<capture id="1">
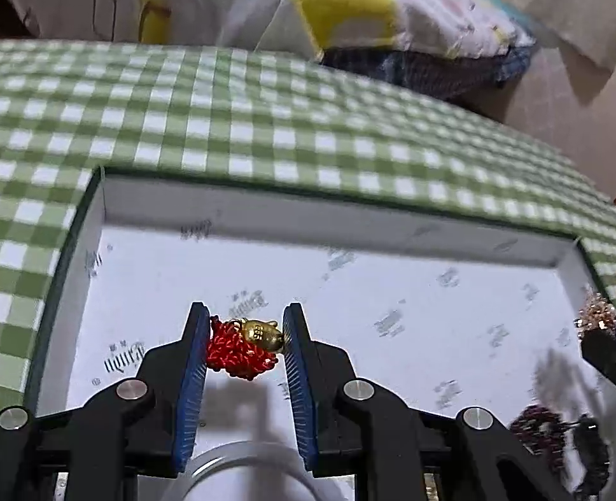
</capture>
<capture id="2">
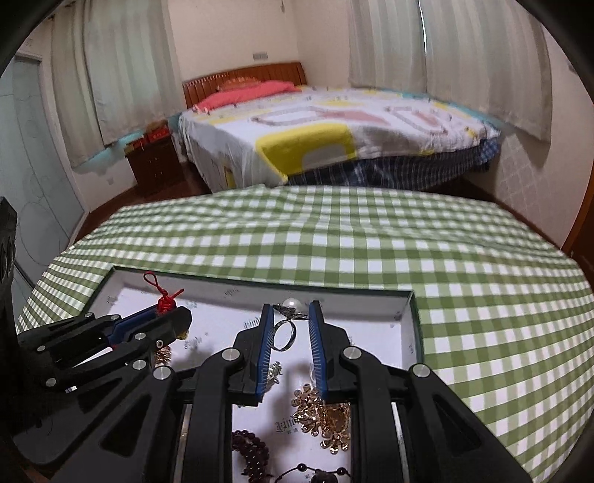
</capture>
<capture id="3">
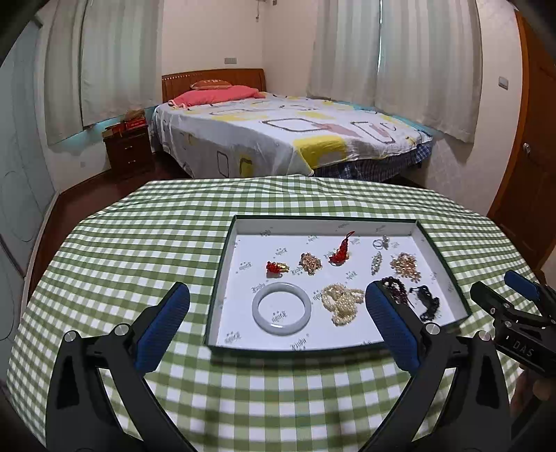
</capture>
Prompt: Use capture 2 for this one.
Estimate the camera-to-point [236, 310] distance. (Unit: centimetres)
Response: Roughly 20.0 cm

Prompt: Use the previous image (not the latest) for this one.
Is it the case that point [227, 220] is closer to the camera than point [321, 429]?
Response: No

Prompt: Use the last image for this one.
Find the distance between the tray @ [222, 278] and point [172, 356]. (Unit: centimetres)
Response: Roughly 11.7 cm

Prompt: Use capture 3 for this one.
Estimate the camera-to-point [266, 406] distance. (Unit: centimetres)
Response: Roughly 14.8 cm

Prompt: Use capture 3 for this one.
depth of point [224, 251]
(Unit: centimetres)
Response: Roughly 27.5 cm

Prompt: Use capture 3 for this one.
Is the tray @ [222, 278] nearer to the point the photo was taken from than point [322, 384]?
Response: No

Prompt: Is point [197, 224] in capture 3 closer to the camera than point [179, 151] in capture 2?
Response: Yes

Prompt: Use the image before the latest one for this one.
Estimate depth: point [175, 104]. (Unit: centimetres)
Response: Roughly 162.1 cm

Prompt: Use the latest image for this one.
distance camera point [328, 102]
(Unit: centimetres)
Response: Roughly 175.5 cm

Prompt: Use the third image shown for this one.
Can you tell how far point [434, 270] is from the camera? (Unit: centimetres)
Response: Roughly 27.2 cm

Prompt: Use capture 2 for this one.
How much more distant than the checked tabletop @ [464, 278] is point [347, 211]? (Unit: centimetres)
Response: Roughly 14.2 cm

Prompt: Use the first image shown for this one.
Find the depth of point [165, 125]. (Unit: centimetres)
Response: Roughly 22.9 cm

